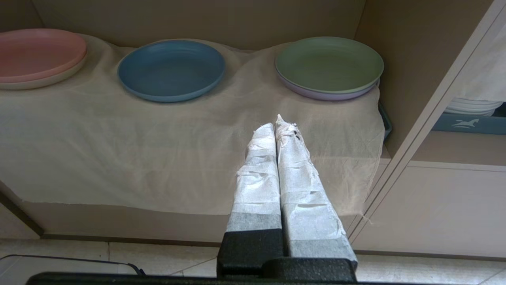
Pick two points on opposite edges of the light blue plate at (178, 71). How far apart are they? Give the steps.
Actual size ≈ 19.4 cm
Opposite edges: (117, 71), (224, 71)
Size in pixels = 224 − 117 = 107 px
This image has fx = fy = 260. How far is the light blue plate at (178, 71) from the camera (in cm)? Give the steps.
Distance = focal length × actual size / size in pixels = 260 × 19.4 / 107 = 47.1 cm
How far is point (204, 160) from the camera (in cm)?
45.2
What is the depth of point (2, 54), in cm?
49.8
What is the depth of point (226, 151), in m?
0.440
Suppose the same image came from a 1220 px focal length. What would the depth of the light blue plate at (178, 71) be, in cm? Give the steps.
Distance = focal length × actual size / size in pixels = 1220 × 19.4 / 107 = 221.2 cm
